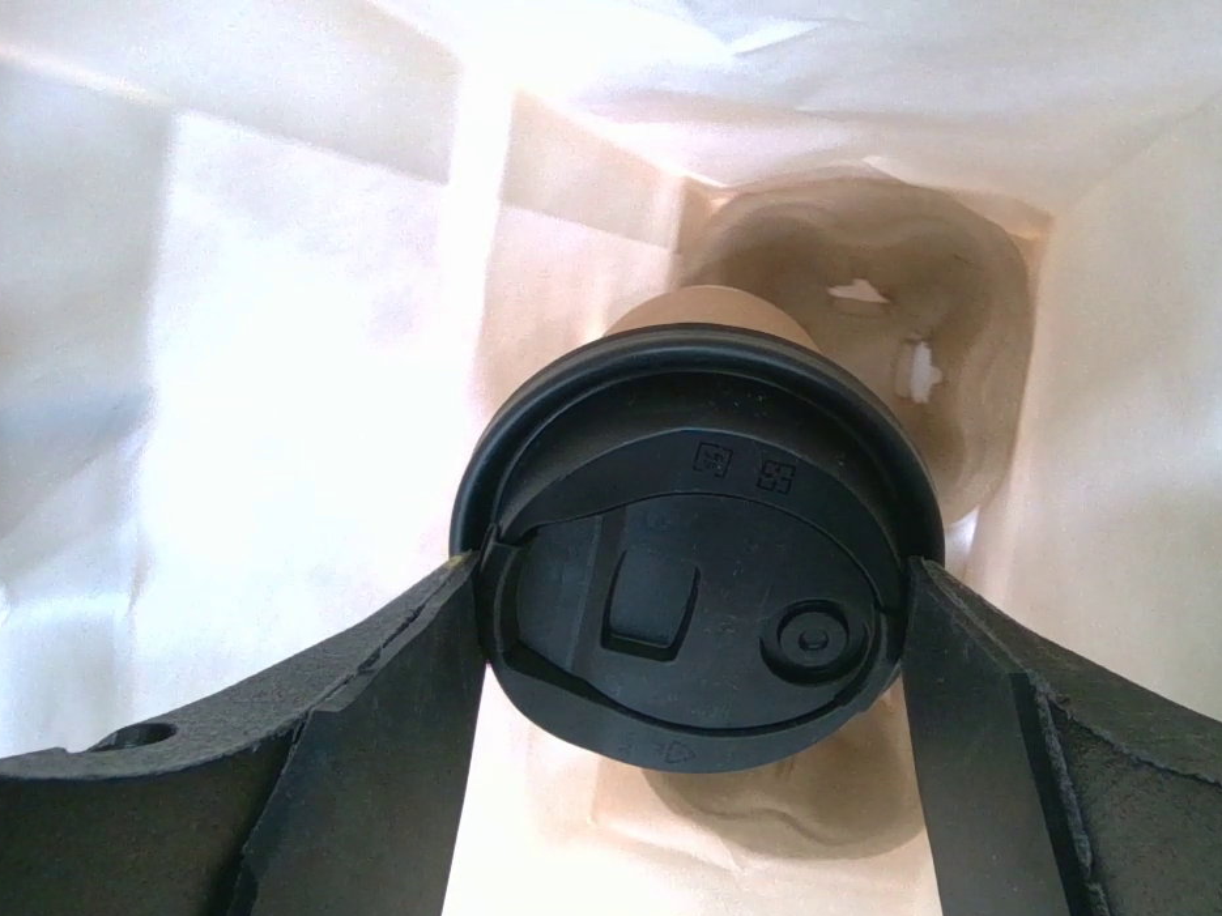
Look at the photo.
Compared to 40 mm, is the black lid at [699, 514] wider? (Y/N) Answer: Y.
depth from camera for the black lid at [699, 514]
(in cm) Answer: 13.0 cm.
